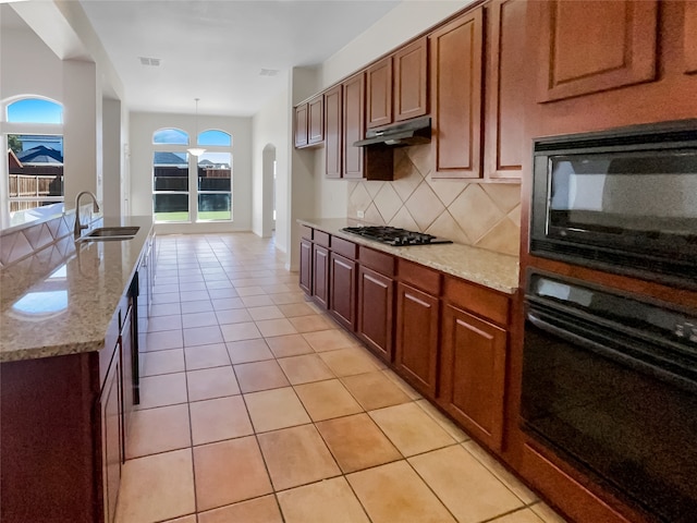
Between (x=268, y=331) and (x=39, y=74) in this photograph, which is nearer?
(x=268, y=331)

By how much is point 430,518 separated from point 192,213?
1052cm

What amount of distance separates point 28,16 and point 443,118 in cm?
320

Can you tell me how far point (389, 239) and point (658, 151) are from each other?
2.13 meters

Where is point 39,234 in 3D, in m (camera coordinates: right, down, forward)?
(-1.78, -0.15, 2.67)

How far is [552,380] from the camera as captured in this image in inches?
68.9

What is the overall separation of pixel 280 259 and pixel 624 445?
6532 millimetres

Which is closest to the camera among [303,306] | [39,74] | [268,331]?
[268,331]

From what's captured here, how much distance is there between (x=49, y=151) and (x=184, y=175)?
4.68m

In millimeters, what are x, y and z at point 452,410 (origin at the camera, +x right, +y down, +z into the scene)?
(546, 781, 2441)

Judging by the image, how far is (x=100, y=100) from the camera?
16.9 feet

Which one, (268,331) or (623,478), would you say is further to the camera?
(268,331)

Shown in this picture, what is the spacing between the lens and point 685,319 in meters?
1.27

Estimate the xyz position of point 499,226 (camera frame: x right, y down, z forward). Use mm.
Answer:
(935, -219, 2881)

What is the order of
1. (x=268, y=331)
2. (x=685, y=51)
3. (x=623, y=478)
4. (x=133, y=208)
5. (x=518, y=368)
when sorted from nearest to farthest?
(x=685, y=51) → (x=623, y=478) → (x=518, y=368) → (x=268, y=331) → (x=133, y=208)

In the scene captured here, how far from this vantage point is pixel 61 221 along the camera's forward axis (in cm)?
317

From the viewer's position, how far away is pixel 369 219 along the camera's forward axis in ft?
15.8

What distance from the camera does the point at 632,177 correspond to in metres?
1.44

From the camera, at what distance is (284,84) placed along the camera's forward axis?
7.52 meters

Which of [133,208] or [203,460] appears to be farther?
[133,208]

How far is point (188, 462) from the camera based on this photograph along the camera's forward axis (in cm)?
219

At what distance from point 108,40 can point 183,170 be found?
595 centimetres

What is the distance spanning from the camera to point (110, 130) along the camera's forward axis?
732 centimetres
